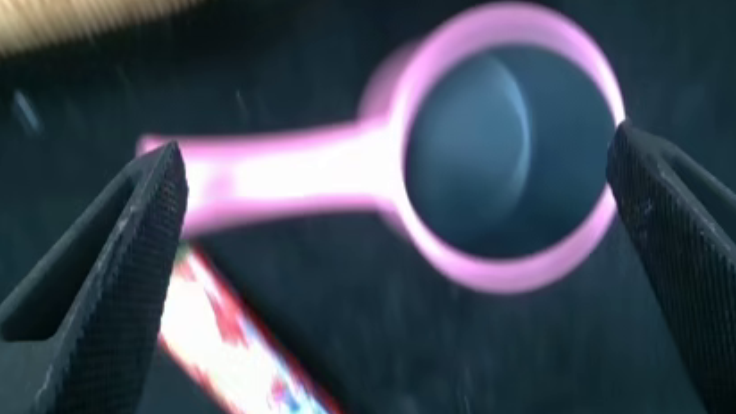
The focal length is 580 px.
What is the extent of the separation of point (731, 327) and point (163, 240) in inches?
3.67

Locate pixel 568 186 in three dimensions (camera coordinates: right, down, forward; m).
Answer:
(0.077, -0.008, 0.223)

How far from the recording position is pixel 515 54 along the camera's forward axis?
0.220 metres

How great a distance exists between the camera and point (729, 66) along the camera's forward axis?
28.2 centimetres

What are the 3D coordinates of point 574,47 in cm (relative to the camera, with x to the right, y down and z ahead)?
(7.0, -5.5, 19.6)

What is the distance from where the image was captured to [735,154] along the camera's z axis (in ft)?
0.956

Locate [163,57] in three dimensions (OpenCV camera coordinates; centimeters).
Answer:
(-7.4, -5.4, 20.4)

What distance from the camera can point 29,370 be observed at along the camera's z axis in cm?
7.0

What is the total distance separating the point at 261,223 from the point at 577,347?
162 millimetres

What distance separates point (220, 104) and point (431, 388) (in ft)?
0.495

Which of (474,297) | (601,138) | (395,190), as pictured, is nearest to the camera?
(395,190)

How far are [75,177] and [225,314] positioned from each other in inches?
2.85

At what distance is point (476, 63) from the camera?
0.238 meters

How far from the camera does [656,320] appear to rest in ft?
0.957

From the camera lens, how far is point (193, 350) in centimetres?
20.6

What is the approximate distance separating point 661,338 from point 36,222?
286mm

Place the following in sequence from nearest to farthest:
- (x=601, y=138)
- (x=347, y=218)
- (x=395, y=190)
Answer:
(x=395, y=190) < (x=601, y=138) < (x=347, y=218)

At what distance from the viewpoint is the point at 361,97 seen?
229 mm

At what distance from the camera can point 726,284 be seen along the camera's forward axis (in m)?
0.083

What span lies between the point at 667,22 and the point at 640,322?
0.473 ft

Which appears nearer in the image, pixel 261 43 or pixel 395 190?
pixel 395 190

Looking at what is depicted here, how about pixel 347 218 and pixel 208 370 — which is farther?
pixel 347 218

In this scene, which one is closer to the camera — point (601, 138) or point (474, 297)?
point (601, 138)
